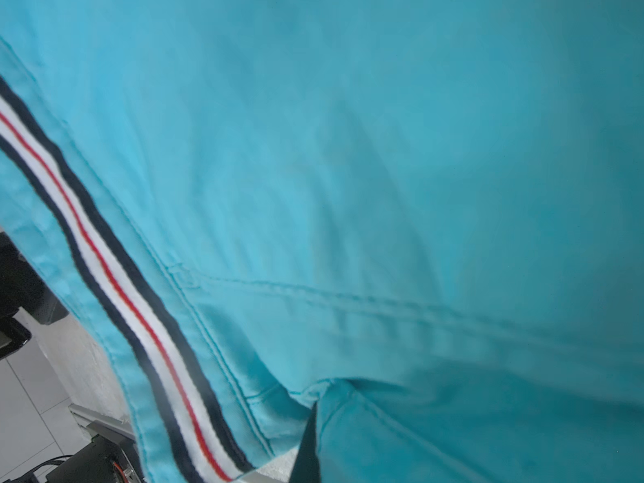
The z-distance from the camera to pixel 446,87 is 4.9 centimeters.
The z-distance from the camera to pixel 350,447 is 6.8 centimeters.
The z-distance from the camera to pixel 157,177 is 9.1 centimeters.
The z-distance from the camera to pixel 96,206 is 12.5 centimeters.
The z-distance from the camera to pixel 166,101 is 8.2 centimeters.
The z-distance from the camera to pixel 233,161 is 7.4 centimeters.
